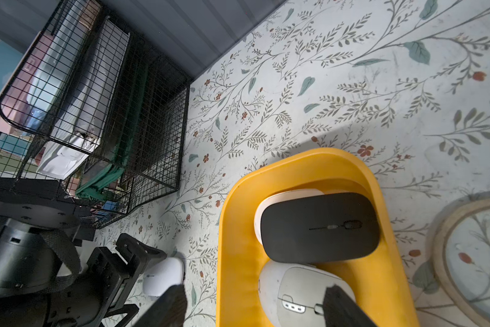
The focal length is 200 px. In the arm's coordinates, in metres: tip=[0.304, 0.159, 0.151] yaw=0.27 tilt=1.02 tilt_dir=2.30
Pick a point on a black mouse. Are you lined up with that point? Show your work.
Black mouse: pixel (317, 229)
Spot straight below the gripper: (343, 285)
Offset right in the picture ≈ -0.005 m
Offset up in the picture ≈ 0.044 m
Picture right, in the arm's axes = (cos(yaw), sin(yaw)) = (cos(0.27), sin(0.27)) = (0.964, 0.267)
Picture up, in the arm's axes = (-sin(yaw), cos(yaw)) = (-0.267, 0.964)
Move = offset right × picture right + offset up × picture up = -0.005 × (0.964, 0.267) + 0.044 × (-0.267, 0.964) = (-0.017, 0.041) m
Target = tip + move = (0.304, 0.159) + (-0.017, 0.041) = (0.287, 0.200) m
Distance to move = √((-0.017)² + 0.041²) = 0.044 m
Lined up (within 0.02 m)? 0.044 ≥ 0.02, so no
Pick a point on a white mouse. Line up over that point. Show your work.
White mouse: pixel (292, 286)
Spot straight below the gripper: (343, 285)
Offset right in the picture ≈ -0.034 m
Offset up in the picture ≈ -0.001 m
Picture right, in the arm's axes = (cos(yaw), sin(yaw)) = (cos(0.27), sin(0.27)) = (0.964, 0.267)
Picture up, in the arm's axes = (-sin(yaw), cos(yaw)) = (-0.267, 0.964)
Move = offset right × picture right + offset up × picture up = -0.034 × (0.964, 0.267) + (-0.001) × (-0.267, 0.964) = (-0.033, -0.010) m
Target = tip + move = (0.304, 0.159) + (-0.033, -0.010) = (0.271, 0.149) m
Distance to move = √((-0.033)² + (-0.010)²) = 0.034 m
Lined up to begin with (within 0.02 m)? 0.034 ≥ 0.02, so no
